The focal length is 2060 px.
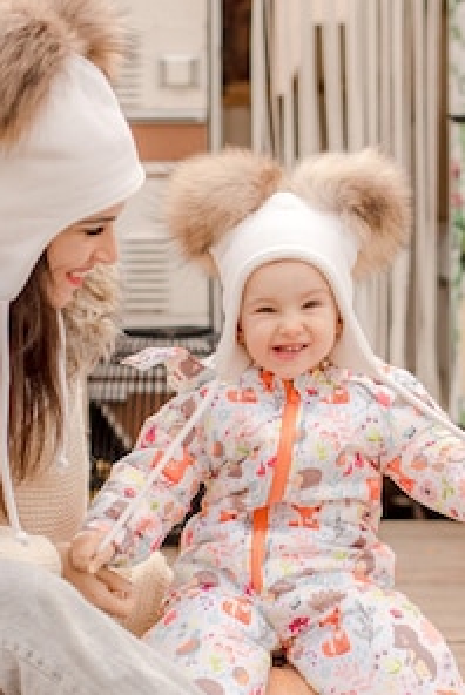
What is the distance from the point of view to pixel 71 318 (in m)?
2.97

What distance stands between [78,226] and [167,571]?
76 centimetres

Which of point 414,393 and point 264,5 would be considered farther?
point 264,5

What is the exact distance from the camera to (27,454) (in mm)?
2897

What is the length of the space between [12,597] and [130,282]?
3731 mm

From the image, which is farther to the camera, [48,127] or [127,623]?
[127,623]

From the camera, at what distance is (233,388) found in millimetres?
3139

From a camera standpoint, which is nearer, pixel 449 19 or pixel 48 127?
pixel 48 127

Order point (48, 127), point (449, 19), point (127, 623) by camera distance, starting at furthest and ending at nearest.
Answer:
point (449, 19)
point (127, 623)
point (48, 127)

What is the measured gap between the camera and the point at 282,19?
21.9 feet

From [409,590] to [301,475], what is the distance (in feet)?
6.67

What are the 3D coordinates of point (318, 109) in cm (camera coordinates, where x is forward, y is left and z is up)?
(686, -28, 79)

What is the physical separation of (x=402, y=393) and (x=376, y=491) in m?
0.16

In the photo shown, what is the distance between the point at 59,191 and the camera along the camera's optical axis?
2.72 metres

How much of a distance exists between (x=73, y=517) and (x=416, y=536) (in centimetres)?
285

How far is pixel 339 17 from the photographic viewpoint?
263 inches

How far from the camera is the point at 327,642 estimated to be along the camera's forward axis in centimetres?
297

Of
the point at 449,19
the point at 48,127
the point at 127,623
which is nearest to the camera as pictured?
the point at 48,127

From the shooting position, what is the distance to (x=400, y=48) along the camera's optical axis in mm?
6719

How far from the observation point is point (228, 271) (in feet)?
10.2

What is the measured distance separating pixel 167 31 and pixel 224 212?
133 inches

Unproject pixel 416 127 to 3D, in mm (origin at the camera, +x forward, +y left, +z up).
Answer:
(6790, -604, 720)

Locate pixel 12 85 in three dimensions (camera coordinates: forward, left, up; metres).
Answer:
(2.66, 0.28, 0.34)
